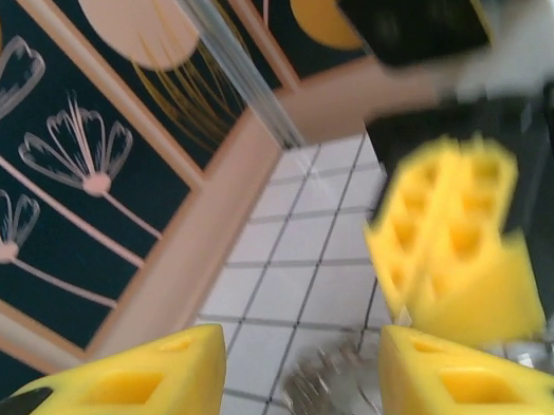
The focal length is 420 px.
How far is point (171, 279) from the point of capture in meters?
0.708

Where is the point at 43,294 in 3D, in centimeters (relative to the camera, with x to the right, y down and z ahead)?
(-30.2, 11.2, 55.5)

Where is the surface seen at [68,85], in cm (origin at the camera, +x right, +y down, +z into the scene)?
(-30.0, -17.6, 60.4)

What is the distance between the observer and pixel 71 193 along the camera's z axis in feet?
1.948

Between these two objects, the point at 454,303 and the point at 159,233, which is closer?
the point at 454,303

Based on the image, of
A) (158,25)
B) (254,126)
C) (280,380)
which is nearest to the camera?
(280,380)

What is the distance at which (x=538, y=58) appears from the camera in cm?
14.0

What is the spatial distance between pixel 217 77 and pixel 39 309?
0.519 m

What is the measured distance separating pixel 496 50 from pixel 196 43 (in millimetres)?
744

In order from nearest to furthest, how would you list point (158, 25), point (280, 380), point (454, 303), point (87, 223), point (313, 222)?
point (454, 303) < point (280, 380) < point (87, 223) < point (313, 222) < point (158, 25)

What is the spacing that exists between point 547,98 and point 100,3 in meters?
0.697

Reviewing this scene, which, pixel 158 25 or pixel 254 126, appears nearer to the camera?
pixel 158 25

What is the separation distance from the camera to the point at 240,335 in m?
0.605

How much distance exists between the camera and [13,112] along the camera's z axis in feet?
1.790

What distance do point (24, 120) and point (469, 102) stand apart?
0.576 m

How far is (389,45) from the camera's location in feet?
0.464

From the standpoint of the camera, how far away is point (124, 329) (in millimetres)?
634

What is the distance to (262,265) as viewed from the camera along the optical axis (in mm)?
685

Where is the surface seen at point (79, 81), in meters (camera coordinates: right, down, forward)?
(-0.290, -0.185, 0.618)

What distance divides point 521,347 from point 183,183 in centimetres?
56.2

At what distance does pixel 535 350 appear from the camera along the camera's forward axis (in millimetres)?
379

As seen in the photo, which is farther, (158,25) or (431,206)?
(158,25)

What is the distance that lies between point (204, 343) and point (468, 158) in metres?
0.100
